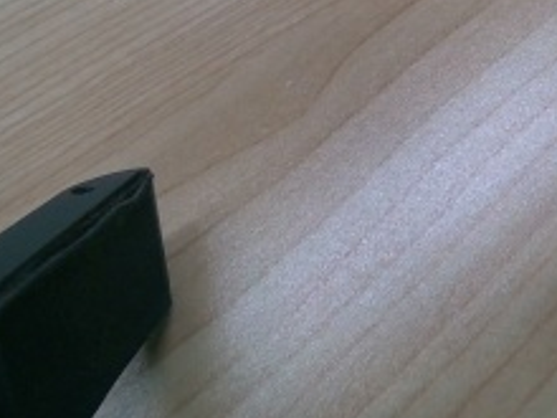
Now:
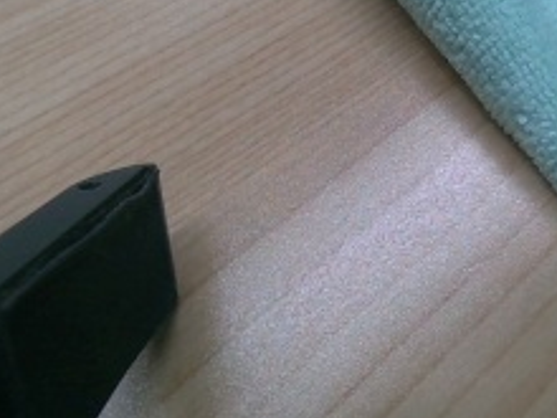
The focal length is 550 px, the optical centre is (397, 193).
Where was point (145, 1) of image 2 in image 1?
out of view
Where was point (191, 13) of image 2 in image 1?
out of view
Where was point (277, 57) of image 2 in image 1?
out of view
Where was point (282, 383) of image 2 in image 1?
[522, 38]
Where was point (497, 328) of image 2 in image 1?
out of view
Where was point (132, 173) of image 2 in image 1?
on the gripper
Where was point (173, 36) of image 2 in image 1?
out of view
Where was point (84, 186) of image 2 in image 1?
on the gripper
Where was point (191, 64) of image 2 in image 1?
out of view
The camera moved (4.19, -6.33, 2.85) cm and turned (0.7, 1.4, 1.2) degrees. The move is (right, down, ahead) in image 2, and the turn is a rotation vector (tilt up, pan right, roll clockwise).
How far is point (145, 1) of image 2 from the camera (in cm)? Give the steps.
Match in image 1: out of view, so can't triangulate
Depth: about 12.0 cm
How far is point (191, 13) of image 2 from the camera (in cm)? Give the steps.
Match in image 1: out of view, so can't triangulate
Depth: about 11.9 cm
